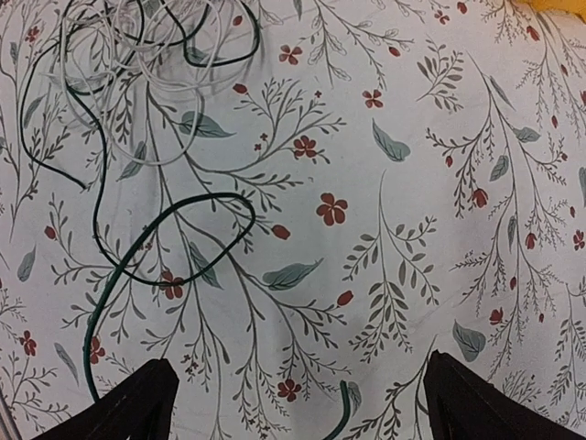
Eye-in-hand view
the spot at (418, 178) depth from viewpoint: 17 cm
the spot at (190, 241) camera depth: 16 cm
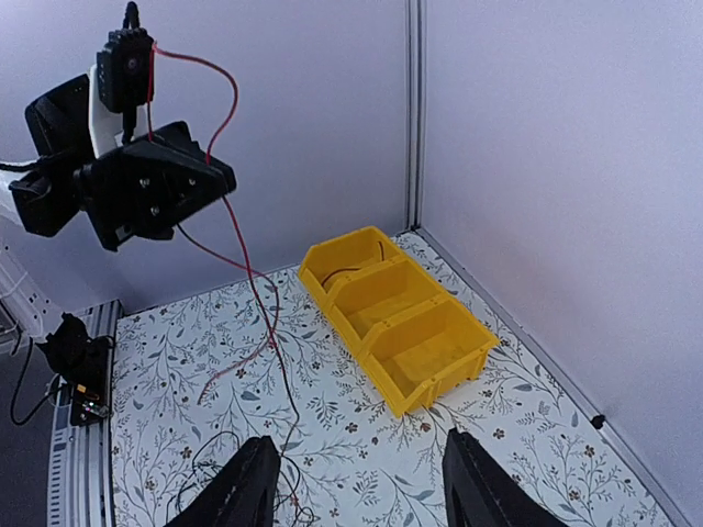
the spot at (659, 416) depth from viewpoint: 36 cm
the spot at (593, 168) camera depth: 41 cm
